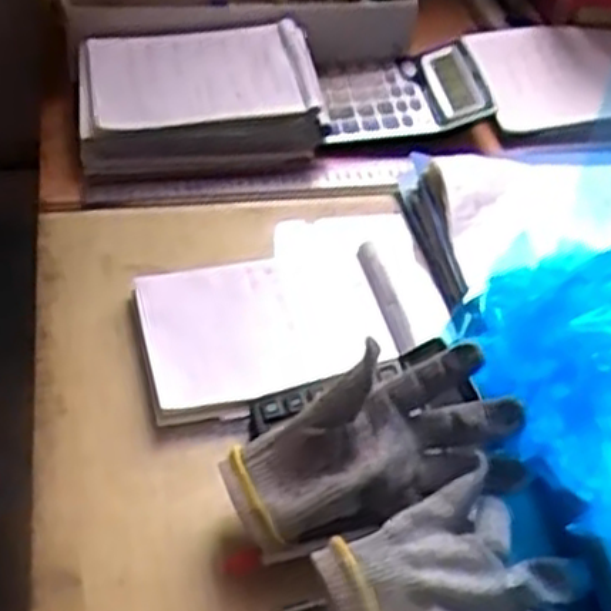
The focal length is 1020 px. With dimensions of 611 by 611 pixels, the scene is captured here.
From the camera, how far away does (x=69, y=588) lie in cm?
59.7

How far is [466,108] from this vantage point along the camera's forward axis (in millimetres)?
1028

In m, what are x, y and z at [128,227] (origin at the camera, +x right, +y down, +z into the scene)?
(-0.149, -0.066, 0.860)

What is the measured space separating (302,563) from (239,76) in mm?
552

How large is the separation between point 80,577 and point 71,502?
5.9cm

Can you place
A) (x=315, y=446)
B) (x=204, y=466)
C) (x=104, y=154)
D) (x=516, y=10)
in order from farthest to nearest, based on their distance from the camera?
(x=516, y=10) > (x=104, y=154) > (x=204, y=466) > (x=315, y=446)

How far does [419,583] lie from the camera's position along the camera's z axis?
0.554 m

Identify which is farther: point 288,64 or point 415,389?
point 288,64

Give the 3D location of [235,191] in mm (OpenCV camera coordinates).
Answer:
(-62, -101, 909)

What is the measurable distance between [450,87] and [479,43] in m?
0.094

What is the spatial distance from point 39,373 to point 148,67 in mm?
432

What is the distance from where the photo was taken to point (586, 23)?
3.834ft

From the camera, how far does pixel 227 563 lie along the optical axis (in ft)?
2.007

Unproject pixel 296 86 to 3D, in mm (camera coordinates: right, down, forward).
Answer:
(-9, -219, 1030)

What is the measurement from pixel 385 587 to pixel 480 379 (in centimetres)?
19.0

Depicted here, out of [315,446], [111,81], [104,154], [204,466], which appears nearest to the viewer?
[315,446]

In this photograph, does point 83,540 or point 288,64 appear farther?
point 288,64

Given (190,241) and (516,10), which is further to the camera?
(516,10)

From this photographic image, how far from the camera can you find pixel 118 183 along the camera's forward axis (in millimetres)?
906

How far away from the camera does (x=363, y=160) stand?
0.979 meters

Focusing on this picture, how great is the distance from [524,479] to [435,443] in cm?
5.8

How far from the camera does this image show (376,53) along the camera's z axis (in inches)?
45.97

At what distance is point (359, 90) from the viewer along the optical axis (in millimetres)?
1071
